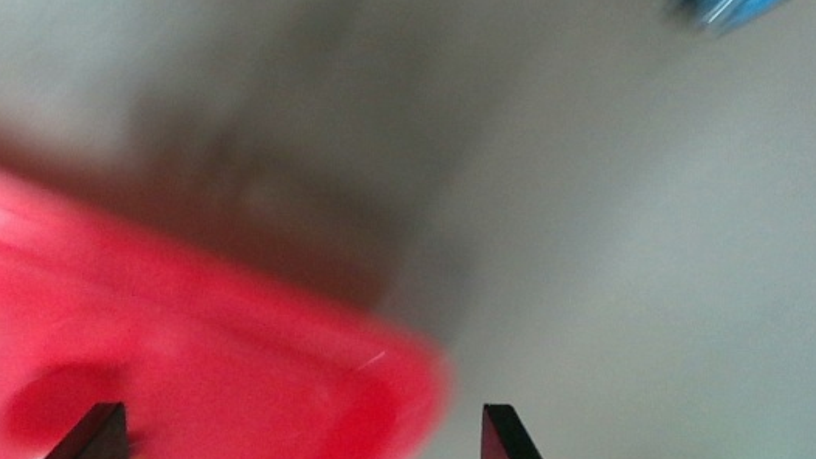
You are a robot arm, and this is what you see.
shift to point the gripper at the red tray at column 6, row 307 (cm; count right and down as positive):
[-11.2, -1.5]
camera-to-red tray distance (cm):
21.5
